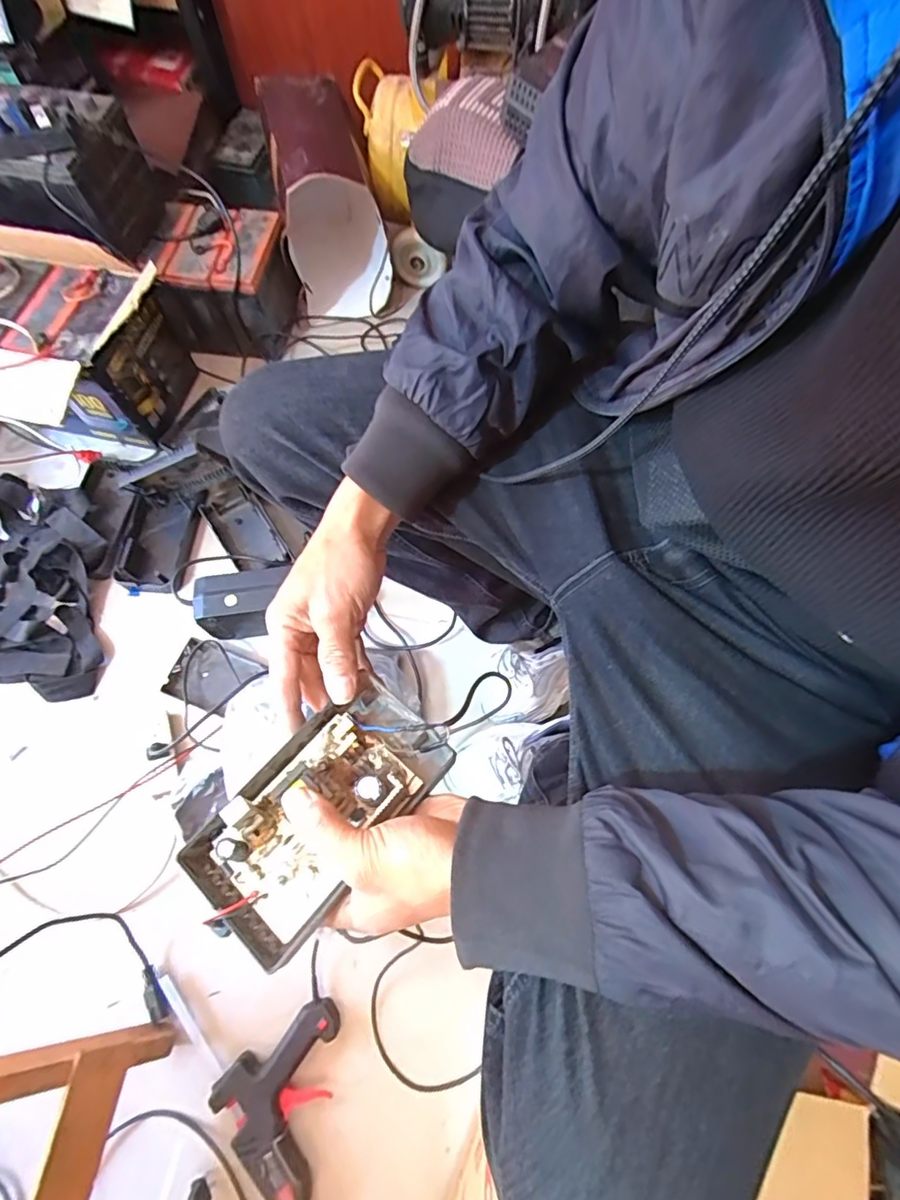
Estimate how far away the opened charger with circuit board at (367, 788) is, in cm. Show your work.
Edges: (215, 919), (419, 716)
True size ≈ 19.2 cm
Size in pixels = √((419 − 215)² + (919 − 716)²) = 288 px
Focal length ≈ 540 px
Distance = focal length × true size / size in pixels = 540 × 19.2 / 288 = 36.0 cm
